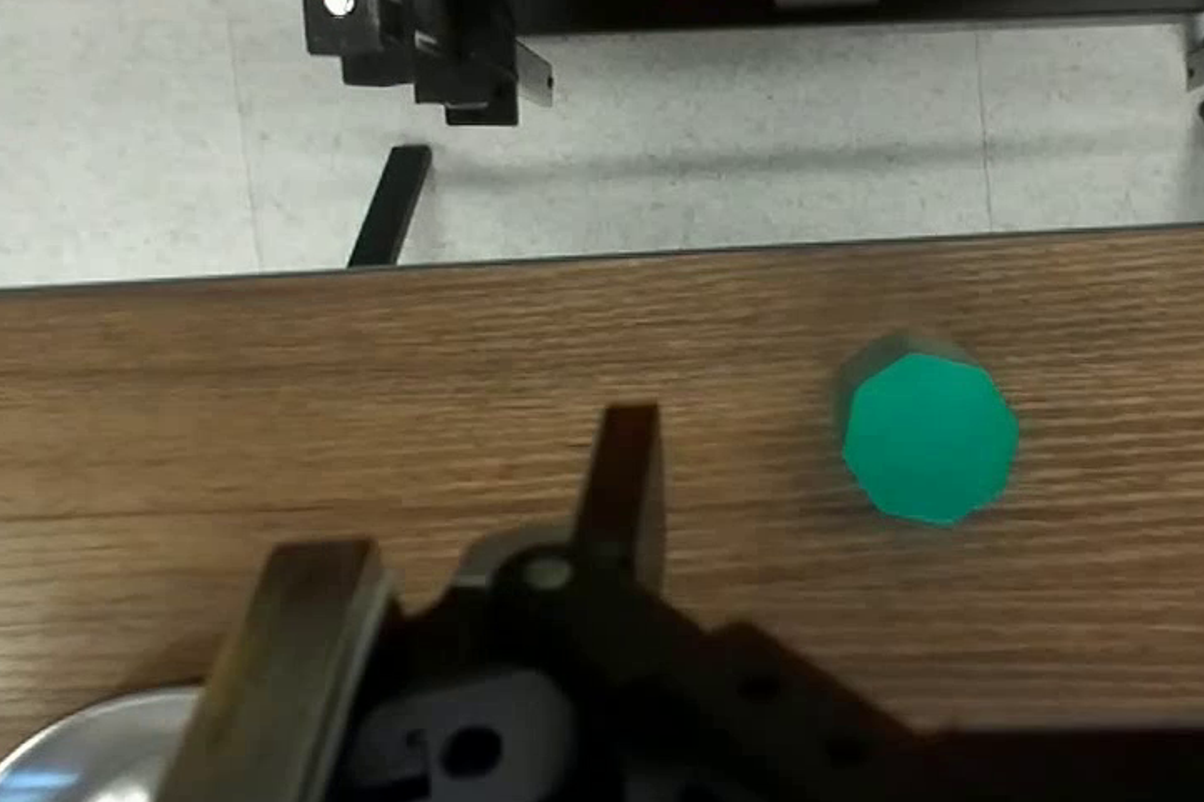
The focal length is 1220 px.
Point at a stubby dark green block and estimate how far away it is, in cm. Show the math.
Location: (923, 409)
Edge pixels: (852, 471), (994, 384)
Span in the image = sqrt((994 - 852)^2 + (471 - 384)^2) = 167 px
Physical span: about 3.9 cm
Distance = focal length * physical span / span in the image = 1220 * 3.9 / 167 = 28.5 cm
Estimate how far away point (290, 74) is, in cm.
98.5
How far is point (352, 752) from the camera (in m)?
0.094
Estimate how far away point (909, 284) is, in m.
0.323
